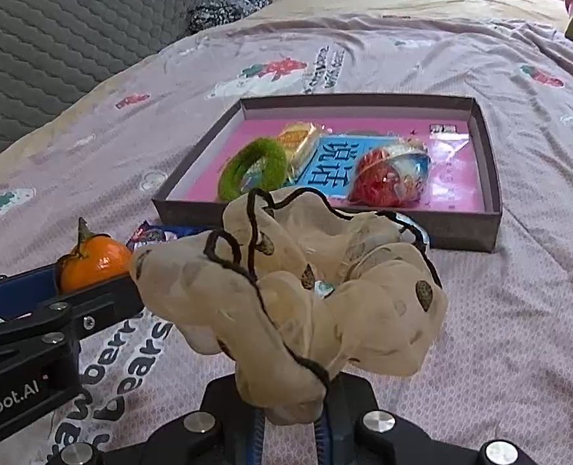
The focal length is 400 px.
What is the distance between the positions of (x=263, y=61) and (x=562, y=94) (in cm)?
51.5

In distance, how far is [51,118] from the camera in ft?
2.590

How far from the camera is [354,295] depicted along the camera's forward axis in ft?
0.299

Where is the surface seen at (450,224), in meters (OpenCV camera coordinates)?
(0.120, -0.006, 0.276)

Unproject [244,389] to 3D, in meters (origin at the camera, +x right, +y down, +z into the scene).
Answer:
(-0.009, 0.035, 0.085)

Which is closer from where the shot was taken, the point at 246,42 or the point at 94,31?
the point at 246,42

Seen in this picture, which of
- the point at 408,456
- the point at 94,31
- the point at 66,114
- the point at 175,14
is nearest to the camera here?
the point at 408,456

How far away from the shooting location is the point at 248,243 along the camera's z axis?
0.110 m

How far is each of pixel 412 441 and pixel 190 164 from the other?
385 millimetres

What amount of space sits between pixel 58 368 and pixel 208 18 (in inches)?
55.23

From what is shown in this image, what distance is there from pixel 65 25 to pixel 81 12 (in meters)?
0.078

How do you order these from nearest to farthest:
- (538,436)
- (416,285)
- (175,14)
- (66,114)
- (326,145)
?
(416,285) → (538,436) → (326,145) → (66,114) → (175,14)

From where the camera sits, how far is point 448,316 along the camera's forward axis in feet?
0.765

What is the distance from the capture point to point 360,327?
89 millimetres

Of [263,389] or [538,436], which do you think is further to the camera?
[538,436]

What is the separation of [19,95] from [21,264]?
1.904ft

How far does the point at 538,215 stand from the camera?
0.957 feet

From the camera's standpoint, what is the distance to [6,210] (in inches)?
17.49

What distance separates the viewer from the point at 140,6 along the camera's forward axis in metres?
1.048

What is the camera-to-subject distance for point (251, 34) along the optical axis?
0.891 m

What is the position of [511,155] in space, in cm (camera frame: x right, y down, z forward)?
(23.3, -8.1, 36.4)

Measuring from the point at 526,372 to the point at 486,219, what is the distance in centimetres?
11.7

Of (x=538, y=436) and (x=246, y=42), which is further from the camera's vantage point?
(x=246, y=42)
